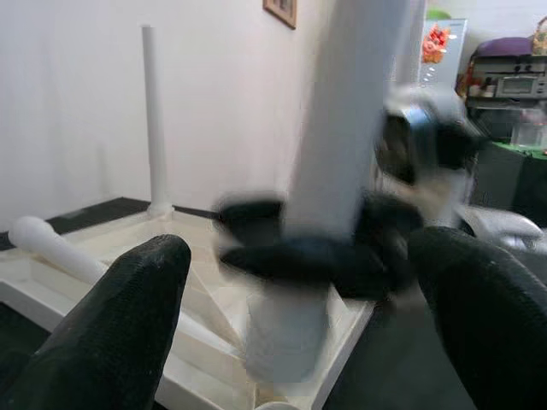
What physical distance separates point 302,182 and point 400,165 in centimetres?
6.5

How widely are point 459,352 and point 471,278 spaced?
0.016 metres

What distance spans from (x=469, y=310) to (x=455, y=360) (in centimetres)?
1.3

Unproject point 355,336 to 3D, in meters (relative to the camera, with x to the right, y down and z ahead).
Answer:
(0.087, 0.146, 0.385)

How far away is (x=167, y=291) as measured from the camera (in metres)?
0.080

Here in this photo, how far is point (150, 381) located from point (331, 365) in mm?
277

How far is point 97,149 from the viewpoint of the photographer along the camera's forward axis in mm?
798

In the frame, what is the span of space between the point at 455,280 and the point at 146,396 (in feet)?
0.225

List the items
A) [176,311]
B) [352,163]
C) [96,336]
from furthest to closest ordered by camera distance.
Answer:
[352,163] > [176,311] > [96,336]

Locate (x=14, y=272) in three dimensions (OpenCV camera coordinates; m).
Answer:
(-0.326, 0.084, 0.431)

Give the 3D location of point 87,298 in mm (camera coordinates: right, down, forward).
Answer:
(-37, 18, 68)

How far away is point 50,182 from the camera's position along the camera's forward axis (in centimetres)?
71.1

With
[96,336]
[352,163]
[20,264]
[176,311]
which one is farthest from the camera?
[20,264]

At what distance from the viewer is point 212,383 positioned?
301 millimetres

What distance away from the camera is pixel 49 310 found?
363mm

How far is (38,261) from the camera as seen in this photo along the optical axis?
0.457m

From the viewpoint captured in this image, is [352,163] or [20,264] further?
[20,264]

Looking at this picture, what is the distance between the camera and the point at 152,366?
69mm

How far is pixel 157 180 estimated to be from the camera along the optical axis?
686mm

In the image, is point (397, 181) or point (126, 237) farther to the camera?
point (126, 237)

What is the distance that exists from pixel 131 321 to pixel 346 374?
0.329 m

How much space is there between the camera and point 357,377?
342 millimetres
